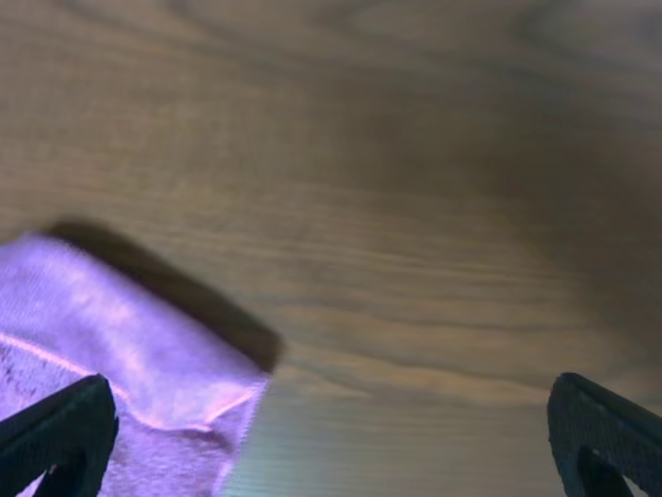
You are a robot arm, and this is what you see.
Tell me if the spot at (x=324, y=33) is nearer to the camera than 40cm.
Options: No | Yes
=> Yes
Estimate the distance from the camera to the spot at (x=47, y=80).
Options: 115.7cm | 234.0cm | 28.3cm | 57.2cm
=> 28.3cm
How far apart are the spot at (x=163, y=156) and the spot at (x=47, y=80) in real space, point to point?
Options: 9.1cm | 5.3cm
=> 9.1cm
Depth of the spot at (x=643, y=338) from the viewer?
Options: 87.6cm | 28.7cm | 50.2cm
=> 28.7cm
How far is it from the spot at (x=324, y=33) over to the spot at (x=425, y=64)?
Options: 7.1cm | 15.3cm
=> 7.1cm
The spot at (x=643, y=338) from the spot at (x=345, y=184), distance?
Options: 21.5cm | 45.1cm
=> 21.5cm
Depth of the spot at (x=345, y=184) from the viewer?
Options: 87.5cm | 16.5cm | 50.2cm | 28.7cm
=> 28.7cm
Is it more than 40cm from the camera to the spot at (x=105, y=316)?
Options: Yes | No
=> No
